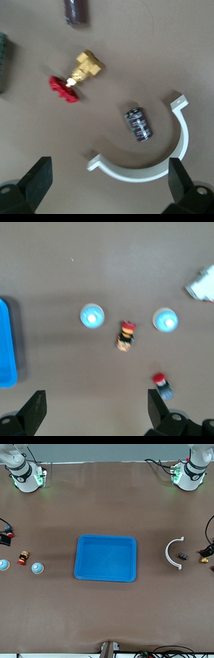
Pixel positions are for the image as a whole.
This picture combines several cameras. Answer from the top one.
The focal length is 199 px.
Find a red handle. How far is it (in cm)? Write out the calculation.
Position in the image: (63, 89)
Opposite edges: (50, 78), (75, 101)
Span in pixels = √((75 - 50)² + (101 - 78)²) = 34 px
Real span ≈ 4.8 cm
Depth = focal length · real span / span in pixels = 199 · 4.8 / 34 = 28.1 cm
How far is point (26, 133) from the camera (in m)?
0.346
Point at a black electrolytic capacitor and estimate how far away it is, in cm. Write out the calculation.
Position in the image: (138, 124)
Opposite edges: (131, 109), (144, 140)
Span in pixels = √((144 - 131)² + (140 - 109)²) = 34 px
Real span ≈ 5.2 cm
Depth = focal length · real span / span in pixels = 199 · 5.2 / 34 = 30.4 cm
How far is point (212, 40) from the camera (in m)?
0.280
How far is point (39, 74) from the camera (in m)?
0.310
